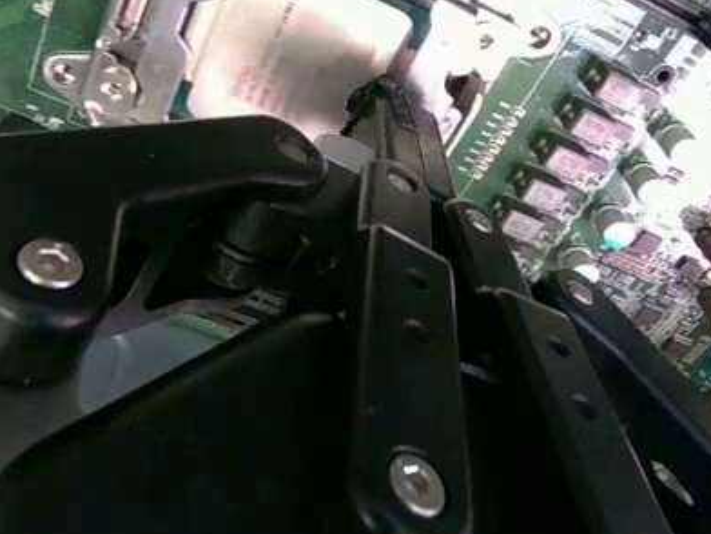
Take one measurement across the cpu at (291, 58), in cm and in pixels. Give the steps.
Actual size: about 3.6 cm
Edge pixels: (203, 14), (352, 89)
Size in pixels = sqrt((352 - 203)^2 + (89 - 14)^2) = 167 px
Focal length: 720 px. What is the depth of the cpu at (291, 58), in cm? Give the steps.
Depth = focal length * actual size / size in pixels = 720 * 3.6 / 167 = 15.5 cm
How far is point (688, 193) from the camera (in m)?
0.185
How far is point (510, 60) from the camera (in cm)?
16.5
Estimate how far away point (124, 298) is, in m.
0.097
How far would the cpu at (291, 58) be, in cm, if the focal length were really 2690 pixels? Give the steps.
Depth = focal length * actual size / size in pixels = 2690 * 3.6 / 167 = 58.0 cm
